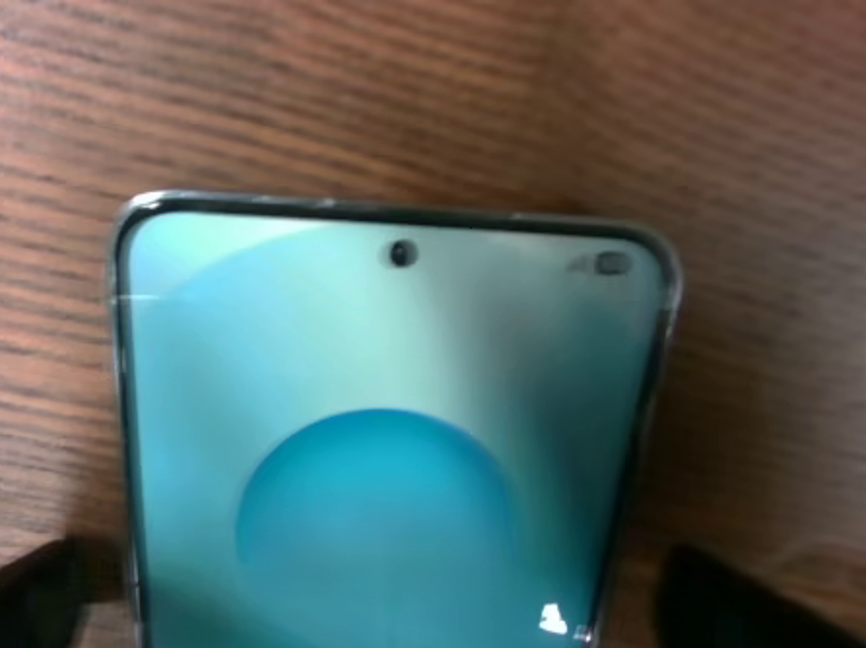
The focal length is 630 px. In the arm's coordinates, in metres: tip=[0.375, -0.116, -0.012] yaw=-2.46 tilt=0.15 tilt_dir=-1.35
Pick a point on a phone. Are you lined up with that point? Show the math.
Phone: pixel (387, 361)
Where the gripper would land: (371, 574)
Error right in the image ≈ 0.001 m
Error up in the image ≈ 0.035 m
Image right, in the arm's axes = (cos(yaw), sin(yaw)) = (cos(-2.46), sin(-2.46)) = (-0.777, -0.630)
Image up, in the arm's axes = (-sin(yaw), cos(yaw)) = (0.630, -0.777)
Move = error right × image right + error up × image up = 0.001 × (-0.777, -0.630) + 0.035 × (0.630, -0.777) = (0.021, -0.028) m
Target = tip + move = (0.375, -0.116) + (0.021, -0.028) = (0.396, -0.144) m
Distance to move = √(0.021² + (-0.028)²) = 0.035 m
Lined up (within 0.02 m)? 0.035 ≥ 0.02, so no
